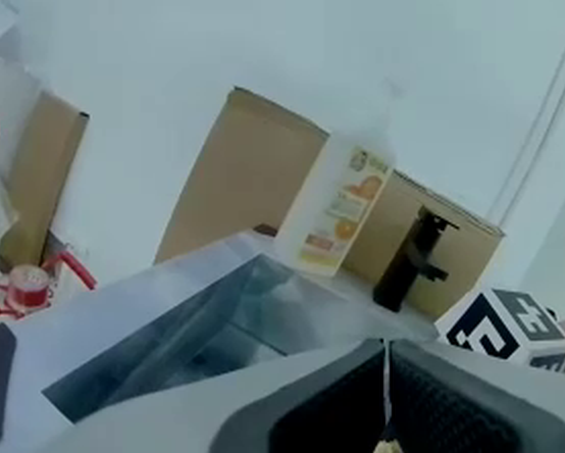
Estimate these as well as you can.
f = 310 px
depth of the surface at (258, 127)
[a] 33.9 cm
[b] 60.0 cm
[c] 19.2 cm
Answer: [b] 60.0 cm
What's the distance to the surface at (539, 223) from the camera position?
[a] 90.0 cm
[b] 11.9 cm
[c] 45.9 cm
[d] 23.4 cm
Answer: [c] 45.9 cm
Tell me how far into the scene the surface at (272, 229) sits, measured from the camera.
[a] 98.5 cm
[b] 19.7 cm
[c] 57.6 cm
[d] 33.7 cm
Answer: [c] 57.6 cm
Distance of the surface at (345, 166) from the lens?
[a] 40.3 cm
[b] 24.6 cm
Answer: [a] 40.3 cm
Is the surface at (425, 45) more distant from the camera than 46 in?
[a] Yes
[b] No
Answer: [b] No
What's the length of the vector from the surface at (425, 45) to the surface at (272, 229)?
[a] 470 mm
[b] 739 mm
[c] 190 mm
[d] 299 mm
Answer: [a] 470 mm
